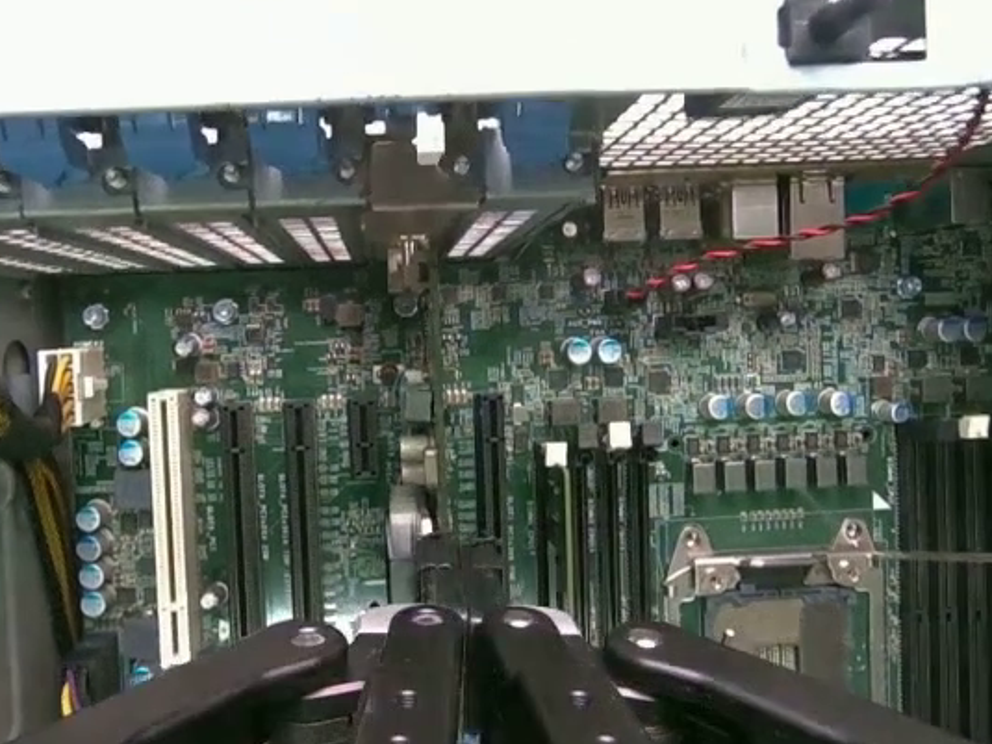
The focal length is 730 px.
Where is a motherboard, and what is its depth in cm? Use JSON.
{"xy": [666, 451], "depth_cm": 24.3}
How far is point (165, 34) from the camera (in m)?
0.088
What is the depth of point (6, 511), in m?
0.208
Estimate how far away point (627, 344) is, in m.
0.242
